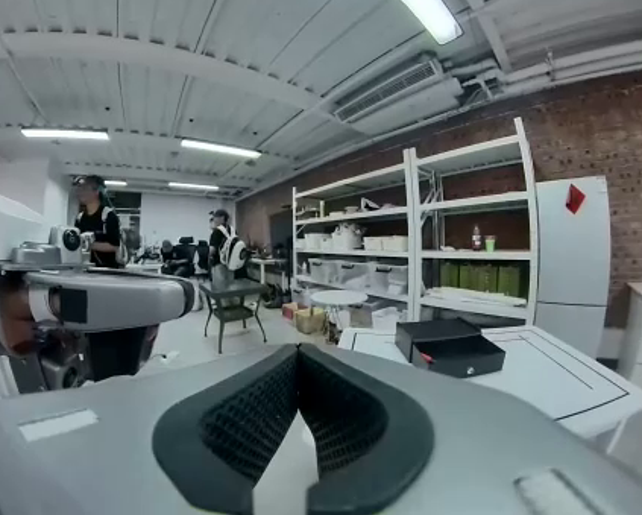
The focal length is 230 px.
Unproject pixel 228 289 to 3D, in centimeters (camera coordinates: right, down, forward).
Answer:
(-99.1, 36.0, 236.2)

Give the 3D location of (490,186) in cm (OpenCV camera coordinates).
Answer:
(176.7, -68.3, 203.2)

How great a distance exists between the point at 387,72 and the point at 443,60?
59.7 cm

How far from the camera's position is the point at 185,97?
6.916ft

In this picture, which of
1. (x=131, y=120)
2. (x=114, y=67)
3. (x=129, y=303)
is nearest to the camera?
(x=129, y=303)

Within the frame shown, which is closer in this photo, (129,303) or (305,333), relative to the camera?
(129,303)

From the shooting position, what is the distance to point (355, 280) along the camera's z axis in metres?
2.65

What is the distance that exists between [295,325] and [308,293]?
47.8cm

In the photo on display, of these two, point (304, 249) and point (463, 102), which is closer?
point (463, 102)

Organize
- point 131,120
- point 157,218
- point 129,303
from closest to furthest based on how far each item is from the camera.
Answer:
1. point 129,303
2. point 131,120
3. point 157,218

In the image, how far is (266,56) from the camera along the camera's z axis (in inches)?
66.28

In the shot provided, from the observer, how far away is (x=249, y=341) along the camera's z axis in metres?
2.55

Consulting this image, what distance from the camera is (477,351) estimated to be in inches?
25.92

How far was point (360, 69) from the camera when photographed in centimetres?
192.4

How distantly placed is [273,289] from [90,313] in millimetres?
4147

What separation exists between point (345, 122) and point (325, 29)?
119.2cm

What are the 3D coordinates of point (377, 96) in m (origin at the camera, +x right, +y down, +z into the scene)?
(0.641, -1.703, 2.094)

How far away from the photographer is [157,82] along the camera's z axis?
5.623 ft

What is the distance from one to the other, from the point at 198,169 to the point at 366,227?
4.18 m

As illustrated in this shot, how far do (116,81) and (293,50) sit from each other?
1.99 metres

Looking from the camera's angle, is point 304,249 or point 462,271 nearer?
point 462,271

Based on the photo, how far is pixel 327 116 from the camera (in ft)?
8.40

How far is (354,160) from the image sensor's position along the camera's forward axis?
11.142 feet
